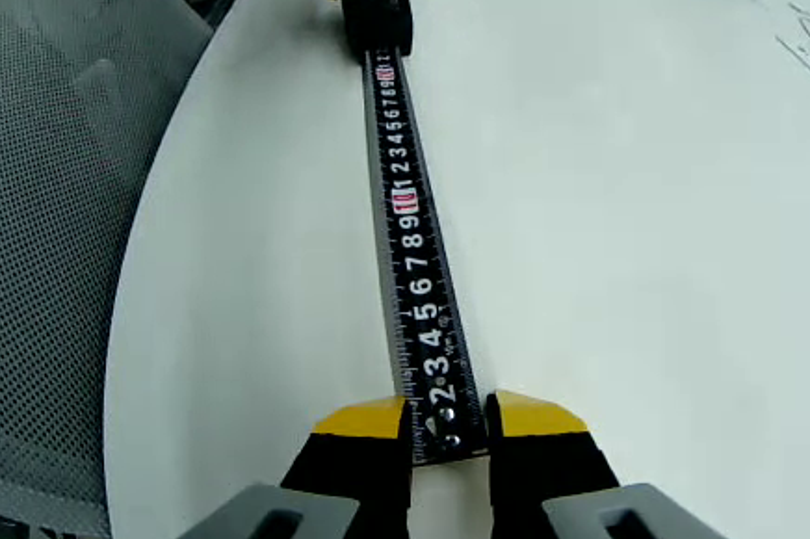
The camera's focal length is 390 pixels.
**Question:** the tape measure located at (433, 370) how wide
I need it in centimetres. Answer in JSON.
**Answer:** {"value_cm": 2.5}

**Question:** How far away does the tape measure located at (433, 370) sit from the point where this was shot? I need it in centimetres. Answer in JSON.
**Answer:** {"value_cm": 12.5}

